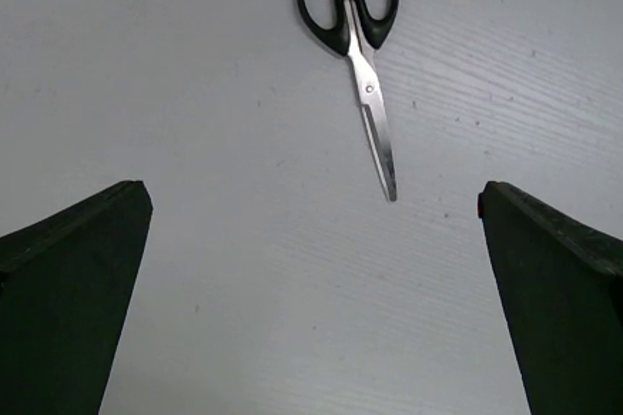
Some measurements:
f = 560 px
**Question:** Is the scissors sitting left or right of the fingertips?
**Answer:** Right!

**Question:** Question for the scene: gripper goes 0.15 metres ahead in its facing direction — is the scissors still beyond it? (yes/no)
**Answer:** yes

